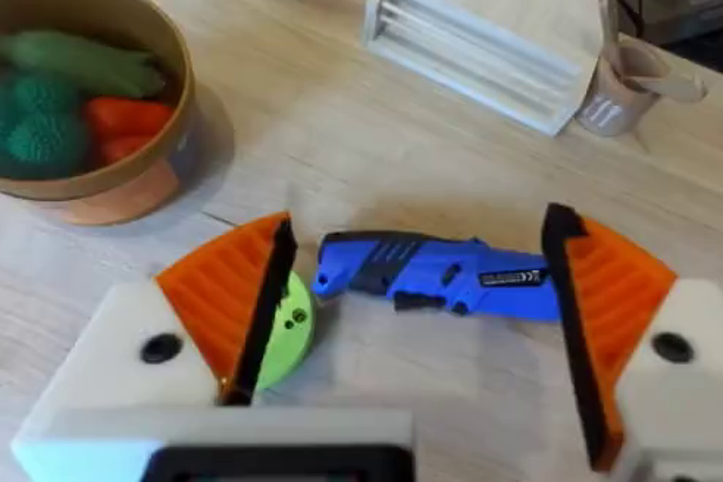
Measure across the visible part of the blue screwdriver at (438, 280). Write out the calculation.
Actual size ≈ 4.8 cm
Endpoints: (436, 309), (441, 240)
Size in the image = √((441 - 436)² + (309 - 240)²) = 69 px
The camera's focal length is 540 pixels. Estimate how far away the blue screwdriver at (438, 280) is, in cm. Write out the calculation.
Depth = focal length · actual size / size in the image = 540 · 4.8 / 69 = 37.6 cm
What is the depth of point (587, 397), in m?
0.120
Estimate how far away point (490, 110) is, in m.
0.471
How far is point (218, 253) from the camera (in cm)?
15.4
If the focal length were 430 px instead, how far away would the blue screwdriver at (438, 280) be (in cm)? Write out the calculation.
Depth = focal length · actual size / size in the image = 430 · 4.8 / 69 = 29.9 cm
